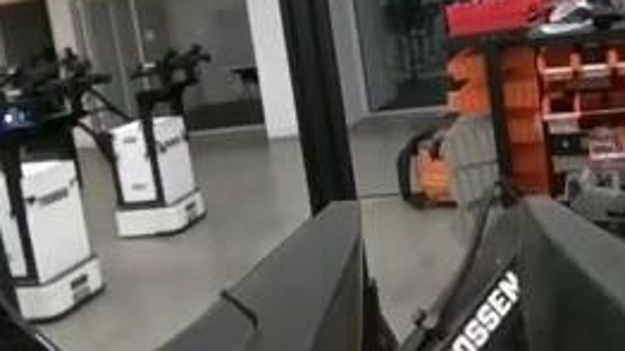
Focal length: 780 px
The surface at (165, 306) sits 4048 millimeters from the camera.
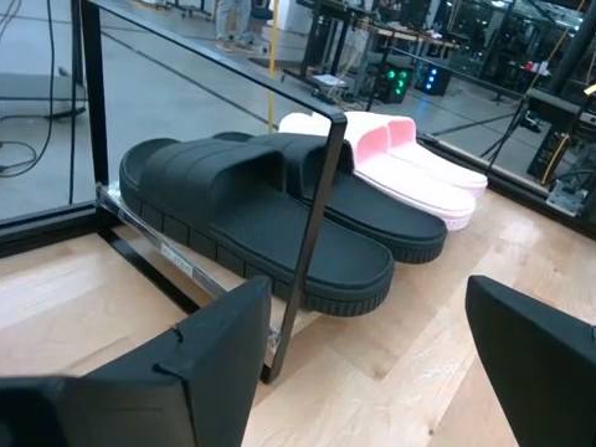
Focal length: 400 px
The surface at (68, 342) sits 266 millimeters from the camera.
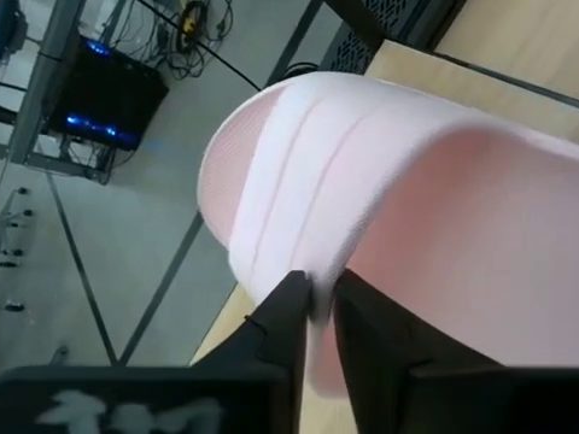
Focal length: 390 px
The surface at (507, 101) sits 145 millimeters from the camera.
